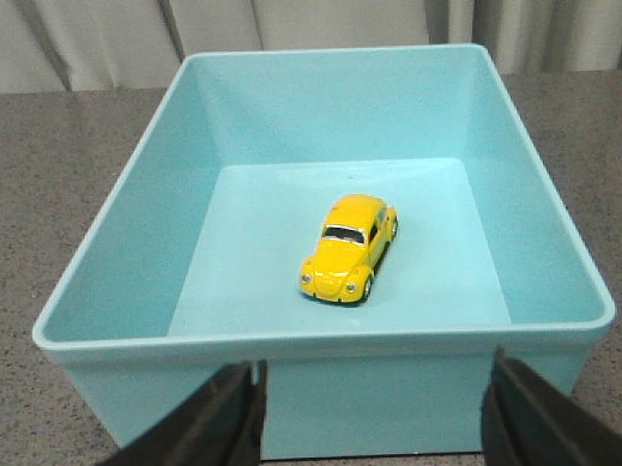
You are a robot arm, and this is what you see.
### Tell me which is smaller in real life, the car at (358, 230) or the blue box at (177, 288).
the car

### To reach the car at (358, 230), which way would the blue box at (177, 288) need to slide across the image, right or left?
right

